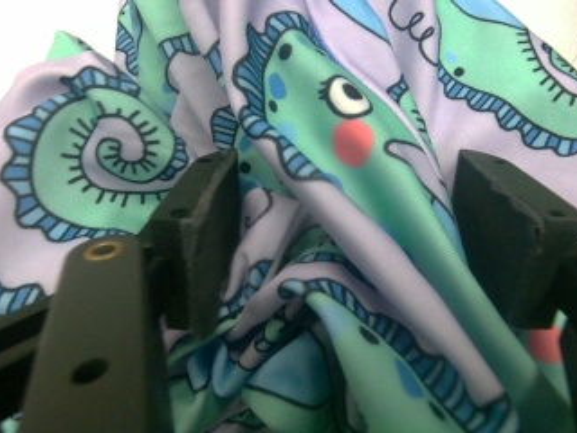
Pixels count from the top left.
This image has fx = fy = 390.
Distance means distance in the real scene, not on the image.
What is the direct line distance between pixel <231, 305> and pixel <541, 172>?
Answer:
75 mm
At which pixel can you see the cloth, and how far away, in mm?
Answer:
<363, 136>, 66 mm
what depth is pixel <449, 282> at
Answer:
65 mm
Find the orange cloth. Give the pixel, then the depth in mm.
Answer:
No orange cloth in this image
